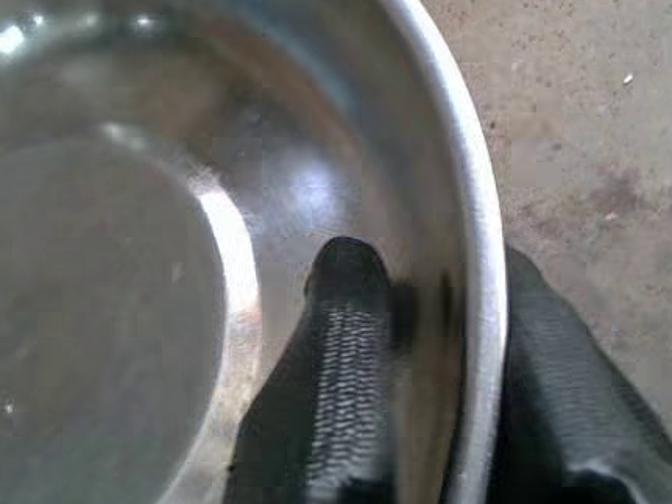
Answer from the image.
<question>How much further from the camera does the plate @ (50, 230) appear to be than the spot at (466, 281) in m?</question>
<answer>0.063 metres</answer>
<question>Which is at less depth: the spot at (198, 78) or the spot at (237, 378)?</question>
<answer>The spot at (237, 378)</answer>
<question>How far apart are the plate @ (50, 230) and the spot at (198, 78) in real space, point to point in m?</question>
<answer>0.046 metres</answer>
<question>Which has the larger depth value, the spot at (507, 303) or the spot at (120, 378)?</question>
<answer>The spot at (120, 378)</answer>
